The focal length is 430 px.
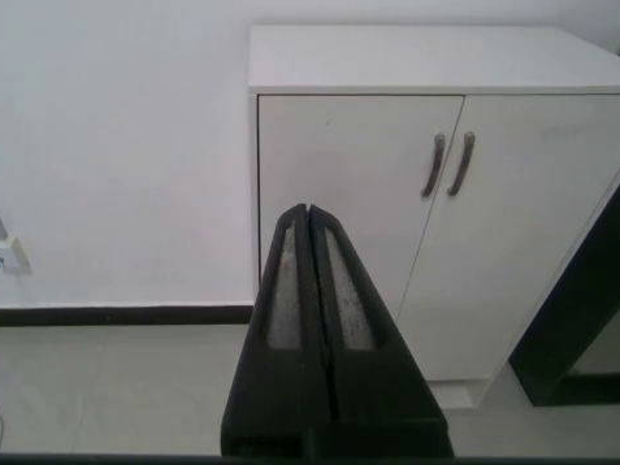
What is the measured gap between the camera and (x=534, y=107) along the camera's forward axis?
1.787ft

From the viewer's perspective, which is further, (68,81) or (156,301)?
(156,301)

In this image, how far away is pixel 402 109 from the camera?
1.719 ft

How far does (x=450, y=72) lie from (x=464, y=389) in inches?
31.44

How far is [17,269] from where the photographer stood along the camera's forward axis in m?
0.982

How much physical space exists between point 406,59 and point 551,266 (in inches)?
16.53

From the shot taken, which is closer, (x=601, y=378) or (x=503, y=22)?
(x=503, y=22)

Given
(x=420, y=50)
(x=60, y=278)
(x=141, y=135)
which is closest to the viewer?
(x=420, y=50)

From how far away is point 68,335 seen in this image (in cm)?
109.7

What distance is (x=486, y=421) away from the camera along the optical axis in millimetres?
1048

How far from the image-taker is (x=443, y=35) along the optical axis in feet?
2.261

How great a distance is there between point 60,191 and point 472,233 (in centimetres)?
79.4

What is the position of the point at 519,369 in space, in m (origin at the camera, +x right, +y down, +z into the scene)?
(0.510, 0.336, 1.089)

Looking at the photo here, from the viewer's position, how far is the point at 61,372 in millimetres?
1026

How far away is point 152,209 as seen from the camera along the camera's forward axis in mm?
915

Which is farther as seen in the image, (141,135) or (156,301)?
(156,301)

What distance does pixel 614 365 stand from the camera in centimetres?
102.5

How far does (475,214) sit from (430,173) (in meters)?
0.114

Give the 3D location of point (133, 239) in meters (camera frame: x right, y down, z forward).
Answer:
(-0.408, 0.016, 0.963)

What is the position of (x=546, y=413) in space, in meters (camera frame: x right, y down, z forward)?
(0.570, 0.439, 1.079)

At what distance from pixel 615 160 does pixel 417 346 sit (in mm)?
450

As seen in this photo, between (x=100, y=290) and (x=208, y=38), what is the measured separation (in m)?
0.691

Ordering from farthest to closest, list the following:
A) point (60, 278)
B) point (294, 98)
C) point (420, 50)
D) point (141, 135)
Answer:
point (60, 278) > point (141, 135) > point (420, 50) > point (294, 98)
